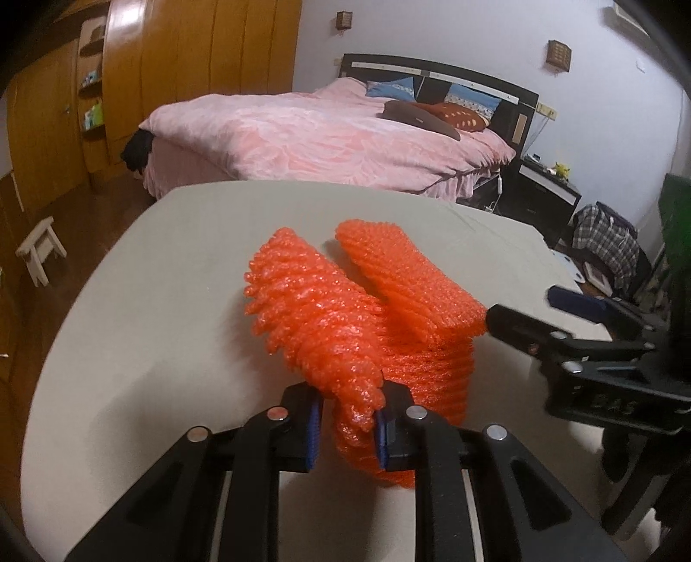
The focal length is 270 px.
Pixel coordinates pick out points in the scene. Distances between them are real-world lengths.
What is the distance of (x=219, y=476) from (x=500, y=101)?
7.592 feet

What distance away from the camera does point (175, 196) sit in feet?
0.921

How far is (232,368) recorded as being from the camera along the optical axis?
13.9cm

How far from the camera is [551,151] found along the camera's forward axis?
1326 mm

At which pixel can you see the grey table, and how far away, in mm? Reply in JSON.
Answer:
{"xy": [151, 311], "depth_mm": 155}

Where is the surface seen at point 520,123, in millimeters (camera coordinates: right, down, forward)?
(1319, -1293, 1354)

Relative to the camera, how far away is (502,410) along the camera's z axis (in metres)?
0.135

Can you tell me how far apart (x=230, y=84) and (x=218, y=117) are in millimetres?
2587

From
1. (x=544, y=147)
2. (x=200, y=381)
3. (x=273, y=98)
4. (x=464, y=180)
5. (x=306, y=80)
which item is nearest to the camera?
(x=200, y=381)

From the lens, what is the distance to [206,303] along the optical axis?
16.8cm

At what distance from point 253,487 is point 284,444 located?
0.82 inches

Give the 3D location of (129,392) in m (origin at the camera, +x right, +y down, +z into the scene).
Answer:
(-0.130, 0.059, 0.112)

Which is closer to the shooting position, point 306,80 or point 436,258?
point 436,258

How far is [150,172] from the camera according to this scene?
996mm

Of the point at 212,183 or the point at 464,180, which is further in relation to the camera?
the point at 464,180

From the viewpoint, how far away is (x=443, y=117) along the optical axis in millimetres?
1163

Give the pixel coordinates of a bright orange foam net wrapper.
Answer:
[359,320]

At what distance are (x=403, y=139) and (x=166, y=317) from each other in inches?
27.14

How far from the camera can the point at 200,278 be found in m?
0.184
